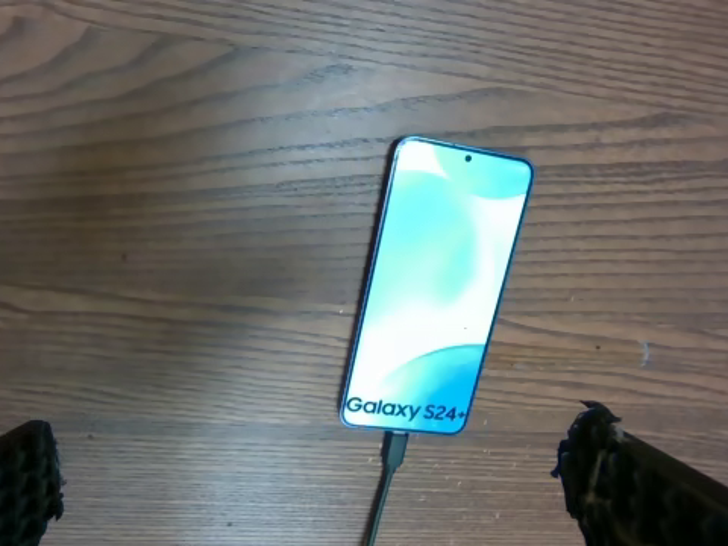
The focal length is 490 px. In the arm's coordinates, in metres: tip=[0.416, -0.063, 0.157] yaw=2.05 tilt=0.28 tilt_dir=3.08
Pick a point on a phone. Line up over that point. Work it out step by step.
Phone: at (457, 187)
Spot straight below the gripper: (251, 270)
Error right in the picture ≈ 0.103 m
Error up in the picture ≈ 0.042 m
Picture right, in the arm's axes = (cos(yaw), sin(yaw)) = (cos(2.05), sin(2.05)) = (-0.461, 0.887)
Picture up, in the arm's axes = (-sin(yaw), cos(yaw)) = (-0.887, -0.461)
Move = error right * picture right + error up * picture up = 0.103 * (-0.461, 0.887) + 0.042 * (-0.887, -0.461) = (-0.085, 0.072) m
Goal = tip + move = (0.416, -0.063) + (-0.085, 0.072) = (0.331, 0.009) m
Distance to move = sqrt((-0.085)^2 + 0.072^2) = 0.111 m
Lined up already (within 0.02 m)? 0.111 >= 0.02, so no
